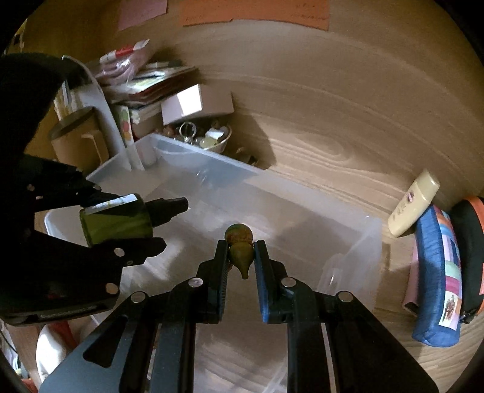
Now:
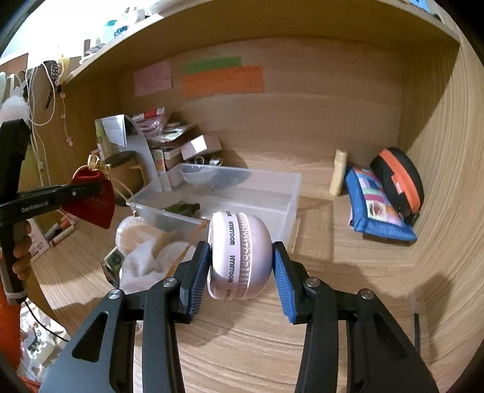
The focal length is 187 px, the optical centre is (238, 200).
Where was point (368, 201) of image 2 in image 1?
[447, 294]
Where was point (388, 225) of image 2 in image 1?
[448, 331]
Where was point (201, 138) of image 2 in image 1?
[196, 91]
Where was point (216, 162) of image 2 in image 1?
[218, 135]
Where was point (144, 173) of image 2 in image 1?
[99, 145]
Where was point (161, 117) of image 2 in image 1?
[136, 54]
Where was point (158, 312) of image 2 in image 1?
on the gripper
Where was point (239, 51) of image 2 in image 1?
out of view
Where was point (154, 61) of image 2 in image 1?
out of view
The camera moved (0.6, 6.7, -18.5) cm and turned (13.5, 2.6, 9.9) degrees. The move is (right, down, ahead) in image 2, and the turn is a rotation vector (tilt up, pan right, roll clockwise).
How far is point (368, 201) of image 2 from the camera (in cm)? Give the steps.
Same point in image 1: (447, 294)
Lens distortion: too large to triangulate
Estimated depth ≈ 24.6 cm
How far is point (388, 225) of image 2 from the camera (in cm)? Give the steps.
Same point in image 1: (448, 331)
Lens distortion: too large to triangulate
Estimated depth ≈ 21.6 cm
